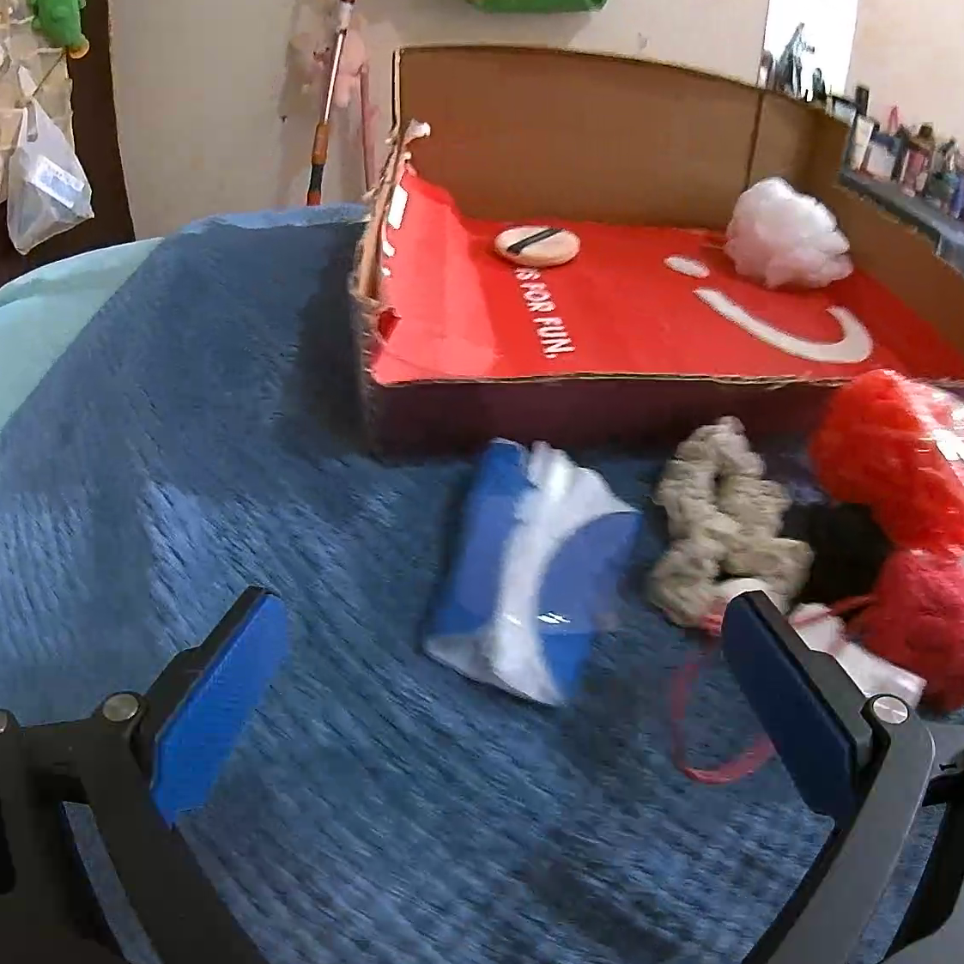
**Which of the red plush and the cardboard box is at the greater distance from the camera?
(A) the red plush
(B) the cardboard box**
B

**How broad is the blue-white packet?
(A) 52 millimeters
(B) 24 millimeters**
A

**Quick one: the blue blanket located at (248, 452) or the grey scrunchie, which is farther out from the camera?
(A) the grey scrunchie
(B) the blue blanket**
B

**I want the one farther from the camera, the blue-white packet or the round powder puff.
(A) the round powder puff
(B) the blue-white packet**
A

